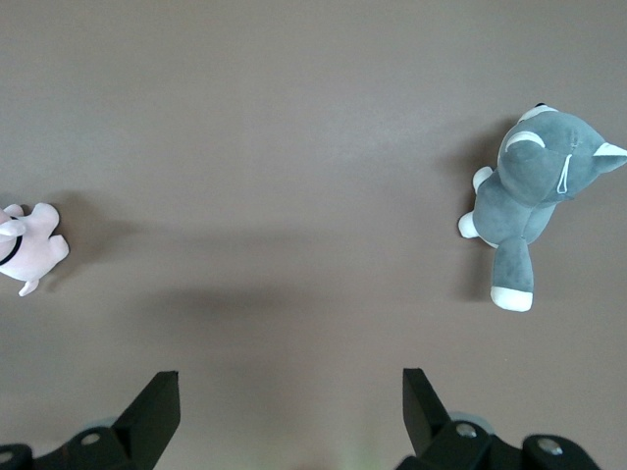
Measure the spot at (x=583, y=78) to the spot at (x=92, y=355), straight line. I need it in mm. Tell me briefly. About 912 mm apart.
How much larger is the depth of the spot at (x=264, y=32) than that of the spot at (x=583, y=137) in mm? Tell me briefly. Looks like 138 mm.
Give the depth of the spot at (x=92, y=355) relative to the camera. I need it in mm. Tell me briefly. Close to 662 mm.
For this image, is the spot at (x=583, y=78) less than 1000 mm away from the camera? Yep
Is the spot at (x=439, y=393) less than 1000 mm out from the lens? Yep
